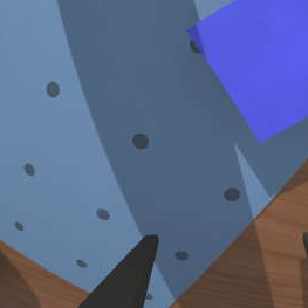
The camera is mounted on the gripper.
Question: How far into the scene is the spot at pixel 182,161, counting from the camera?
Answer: Looks like 14.4 centimetres.

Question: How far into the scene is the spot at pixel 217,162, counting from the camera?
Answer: Looks like 13.9 centimetres.

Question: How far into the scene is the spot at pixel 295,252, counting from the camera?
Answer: Looks like 15.4 centimetres.

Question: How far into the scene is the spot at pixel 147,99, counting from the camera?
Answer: Looks like 13.5 centimetres.

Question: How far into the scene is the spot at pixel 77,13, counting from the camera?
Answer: Looks like 12.5 centimetres.

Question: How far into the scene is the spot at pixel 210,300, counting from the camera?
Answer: Looks like 18.8 centimetres.

